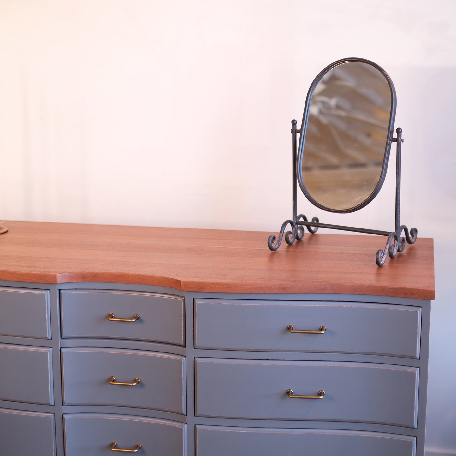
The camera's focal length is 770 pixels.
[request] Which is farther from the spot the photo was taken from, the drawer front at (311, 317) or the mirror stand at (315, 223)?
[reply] the mirror stand
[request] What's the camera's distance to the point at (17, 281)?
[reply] 1.71 meters
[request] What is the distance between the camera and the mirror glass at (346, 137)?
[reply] 1.86 meters
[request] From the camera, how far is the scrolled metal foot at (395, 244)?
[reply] 1.81 meters
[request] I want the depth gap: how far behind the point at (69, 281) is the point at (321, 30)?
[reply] 0.35 meters
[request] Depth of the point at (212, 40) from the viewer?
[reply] 2.10 meters
